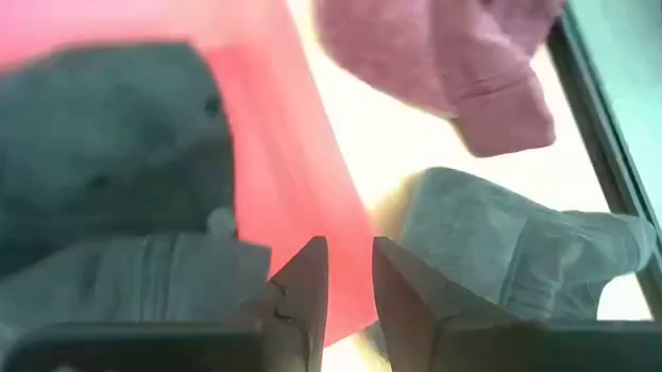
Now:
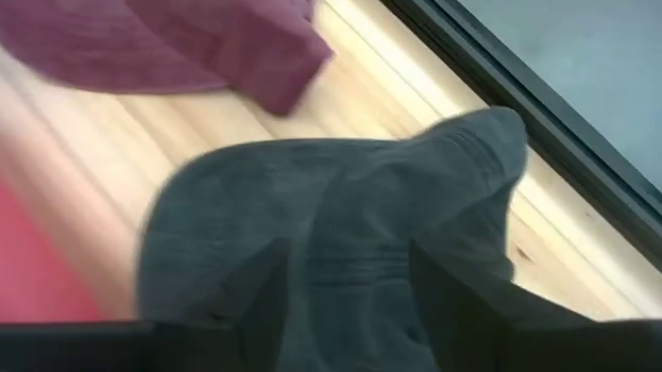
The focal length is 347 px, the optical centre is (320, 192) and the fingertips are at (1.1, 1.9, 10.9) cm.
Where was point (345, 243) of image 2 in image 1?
[537, 277]
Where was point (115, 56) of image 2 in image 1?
[394, 65]
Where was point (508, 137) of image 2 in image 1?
[651, 245]
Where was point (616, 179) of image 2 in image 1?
out of view
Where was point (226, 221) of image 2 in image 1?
[459, 233]
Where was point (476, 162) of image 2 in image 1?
[628, 256]
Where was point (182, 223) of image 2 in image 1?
[427, 221]
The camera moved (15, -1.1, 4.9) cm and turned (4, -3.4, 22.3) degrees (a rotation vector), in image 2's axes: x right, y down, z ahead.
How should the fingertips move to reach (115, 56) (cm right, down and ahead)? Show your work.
Match in image 1: (394, 65)
Lens distortion: small
With the camera's turn undone = (394, 65) rotated by (-4, 3.4, -22.3) degrees = (364, 68)
Parallax in x = 364 - 115 = 249 px
Pixels from centre = 364 - 320 = 44 px
Depth = (focal length × move right - pixels from centre × move ahead) / parallax = (347 × 15 - 44 × 4.9) / 249 = (5205 - 215.6) / 249 = 4989.4 / 249 = 20.0 cm
Right of the camera ≈ -12.0 cm
Down from the camera ≈ -7.9 cm
Offset = (right, down, depth) - fingertips = (-12.0, -7.9, 20.0) - (1.1, 1.9, 10.9) = (-13.1, -9.8, 9.1) cm
Is that point where the fingertips would close? no
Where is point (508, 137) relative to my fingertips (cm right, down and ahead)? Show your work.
Match in image 1: (651, 245)
Lens distortion: small
With the camera's turn undone = (651, 245) rotated by (-4, 3.4, -22.3) degrees = (692, 131)
Parallax in x = 692 - 508 = 184 px
Pixels from centre = 692 - 320 = 372 px
Depth = (focal length × move right - pixels from centre × move ahead) / parallax = (347 × 15 - 372 × 4.9) / 184 = (5205 - 1822.8) / 184 = 3382.2 / 184 = 18.4 cm
Right of the camera = (x - centre x) × depth / focal length = (508 - 320) × 18.4 / 347 = 10.0 cm
Down from the camera = (y - centre y) × depth / focal length = (137 - 192) × 18.4 / 347 = -2.9 cm
Offset = (right, down, depth) - fingertips = (10.0, -2.9, 18.4) - (1.1, 1.9, 10.9) = (8.9, -4.8, 7.5) cm
Is that point where the fingertips would close? no
